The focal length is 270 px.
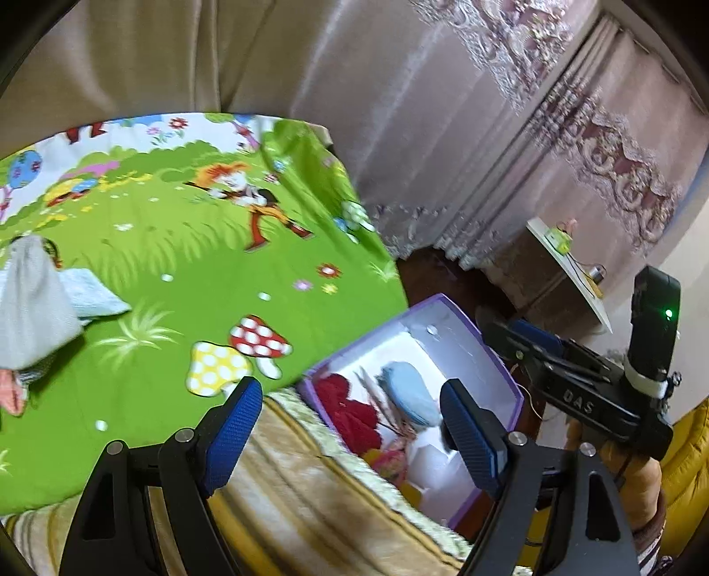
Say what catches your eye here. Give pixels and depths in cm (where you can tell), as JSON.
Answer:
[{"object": "small white-topped table", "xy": [571, 265], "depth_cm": 104.3}, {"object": "striped cushion", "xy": [288, 496], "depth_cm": 13.3}, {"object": "box", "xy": [381, 350]}, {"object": "green cartoon mat", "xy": [177, 275], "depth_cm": 26.7}]

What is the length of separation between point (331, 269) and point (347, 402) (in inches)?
7.21

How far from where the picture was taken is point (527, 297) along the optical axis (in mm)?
1640

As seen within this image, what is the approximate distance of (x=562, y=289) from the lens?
55.56 inches

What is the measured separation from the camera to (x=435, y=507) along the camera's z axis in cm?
27.2

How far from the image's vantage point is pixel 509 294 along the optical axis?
1.74 meters

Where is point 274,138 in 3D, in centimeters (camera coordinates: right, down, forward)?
(-16.0, -35.6, 48.5)

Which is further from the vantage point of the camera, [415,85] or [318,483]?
[415,85]

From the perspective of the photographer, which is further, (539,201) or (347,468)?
(539,201)

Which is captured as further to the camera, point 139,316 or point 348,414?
point 348,414

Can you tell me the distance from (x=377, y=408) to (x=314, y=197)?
368 mm

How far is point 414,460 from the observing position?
1.146 feet

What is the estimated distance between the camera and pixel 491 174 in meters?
1.31

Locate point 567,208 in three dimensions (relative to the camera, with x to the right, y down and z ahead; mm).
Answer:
(1339, -599, 1204)

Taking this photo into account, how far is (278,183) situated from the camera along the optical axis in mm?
464

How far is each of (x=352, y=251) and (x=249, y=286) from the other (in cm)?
17.5

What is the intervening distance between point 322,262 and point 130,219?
0.963ft

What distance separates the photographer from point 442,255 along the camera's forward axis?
1844mm
